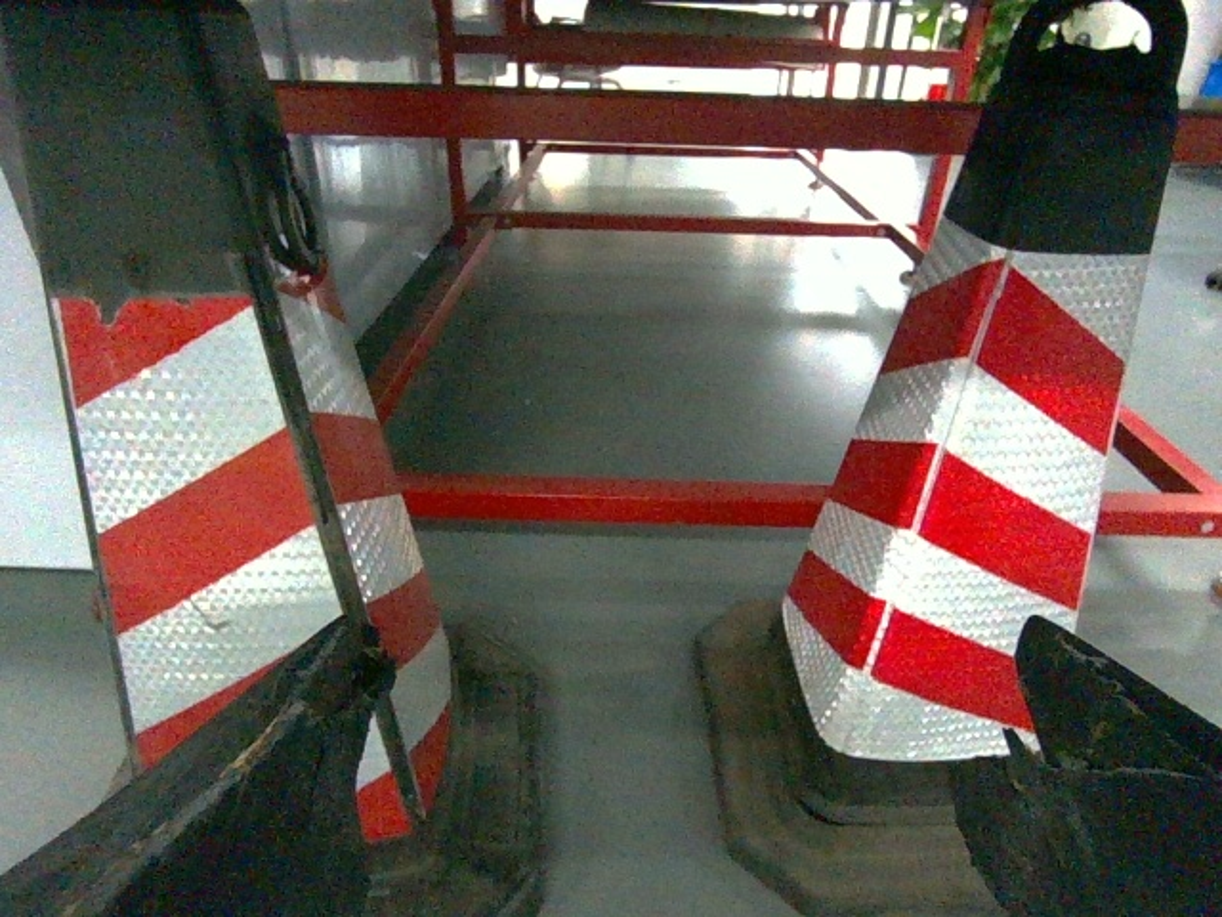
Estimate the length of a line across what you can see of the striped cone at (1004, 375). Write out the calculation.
Real size ~ 16.2 cm
Opposite edges: (895, 331), (1113, 419)
Size in pixels = sqrt((1113 - 895)**2 + (419 - 331)**2) = 235 px
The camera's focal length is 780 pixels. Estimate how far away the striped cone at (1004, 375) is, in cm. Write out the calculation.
Depth = focal length * real size / size in pixels = 780 * 16.2 / 235 = 53.8 cm
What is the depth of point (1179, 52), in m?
0.456
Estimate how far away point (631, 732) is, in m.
0.797
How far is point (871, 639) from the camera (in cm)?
60.7
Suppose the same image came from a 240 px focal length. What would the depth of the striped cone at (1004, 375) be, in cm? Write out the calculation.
Depth = focal length * real size / size in pixels = 240 * 16.2 / 235 = 16.5 cm
